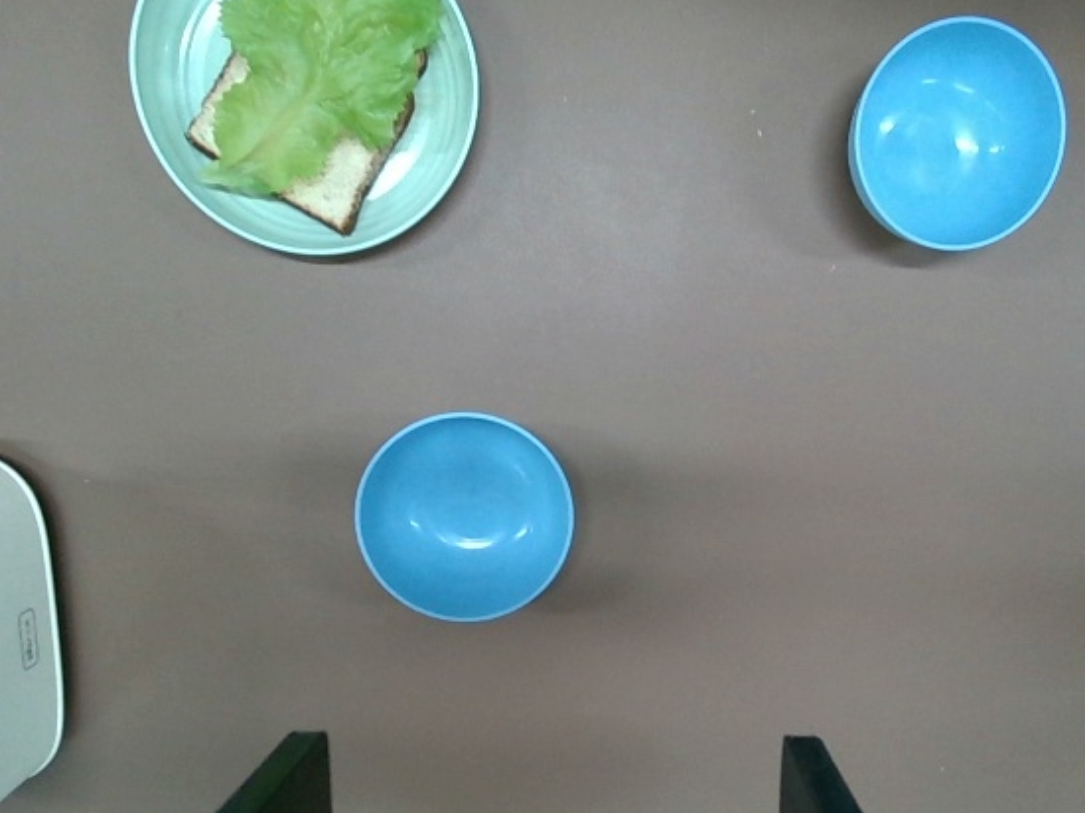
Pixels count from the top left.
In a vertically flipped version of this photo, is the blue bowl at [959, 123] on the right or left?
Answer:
right
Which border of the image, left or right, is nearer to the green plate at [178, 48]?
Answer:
left
